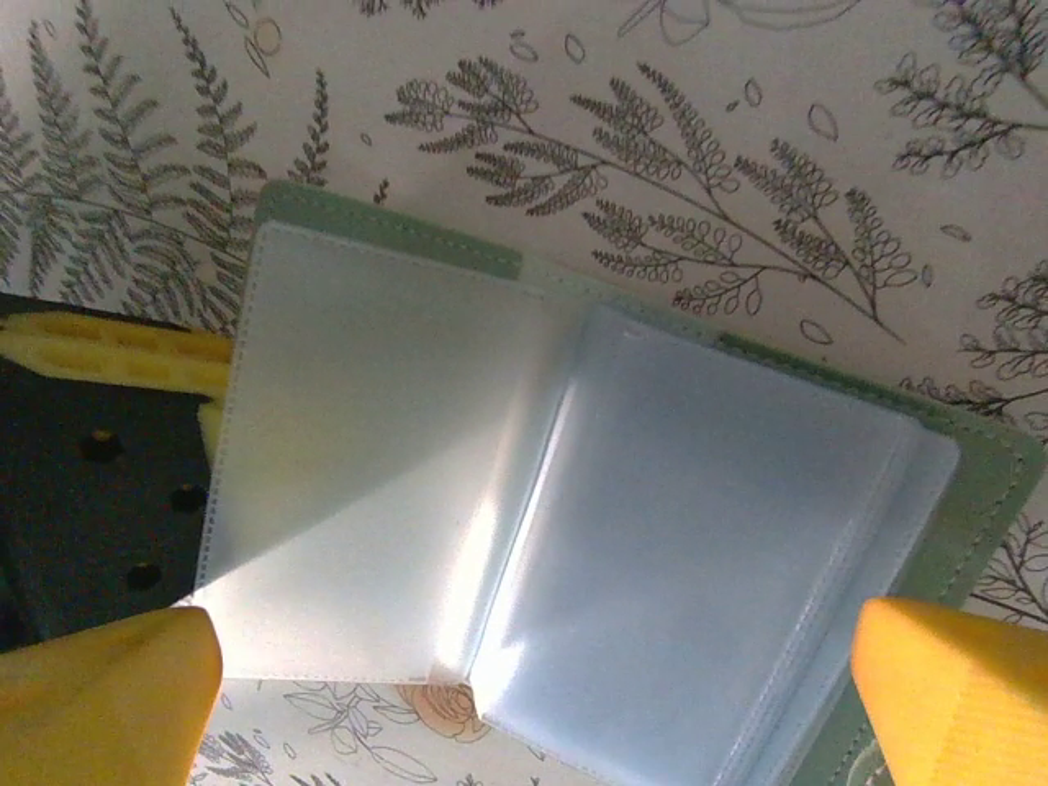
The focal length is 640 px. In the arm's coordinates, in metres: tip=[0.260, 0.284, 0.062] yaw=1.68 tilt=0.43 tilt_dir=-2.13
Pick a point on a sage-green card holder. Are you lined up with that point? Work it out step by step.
Sage-green card holder: pixel (503, 475)
Where the gripper would land: (598, 536)
Gap right in the image ≈ -0.021 m
Gap up in the image ≈ 0.010 m
Image right, in the arm's axes = (cos(yaw), sin(yaw)) = (cos(1.68), sin(1.68)) = (-0.109, 0.994)
Image up, in the arm's axes = (-sin(yaw), cos(yaw)) = (-0.994, -0.109)
Move = gap right · image right + gap up · image up = -0.021 · (-0.109, 0.994) + 0.010 · (-0.994, -0.109) = (-0.008, -0.022) m
Target = tip + move = (0.260, 0.284) + (-0.008, -0.022) = (0.252, 0.262) m
Distance to move = √((-0.008)² + (-0.022)²) = 0.023 m
Lined up (within 0.02 m)? 0.023 ≥ 0.02, so no
